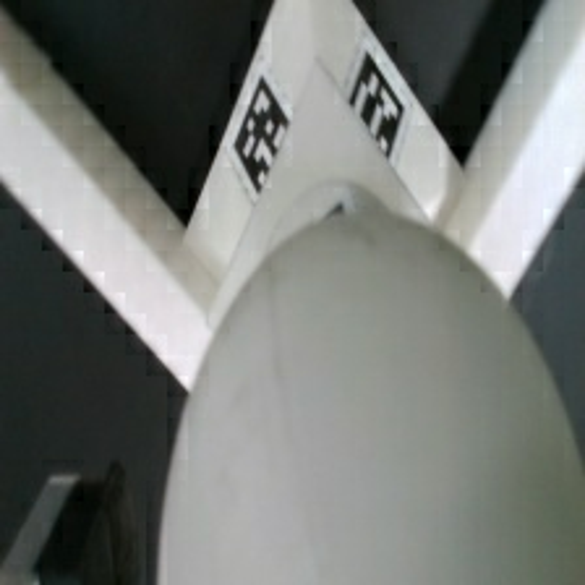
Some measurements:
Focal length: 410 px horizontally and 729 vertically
(1) Do you think the spot at pixel <552, 176> or the spot at pixel <184, 176> is closer to the camera?
Solution: The spot at pixel <552, 176> is nearer.
(2) How far away from the viewer does the spot at pixel <184, 322> sit, in metres?
Solution: Roughly 0.16m from the viewpoint.
(3) How far is the spot at pixel <74, 223> from me, looking through this camera, in metres?
Solution: Its depth is about 0.15m.
(4) In this picture, how far from the camera is the spot at pixel <50, 225>, in metres?
Solution: About 0.15m.
(5) dist the spot at pixel <74, 223> to the spot at pixel <150, 194>, in metres?
Solution: It comes to 0.03m.
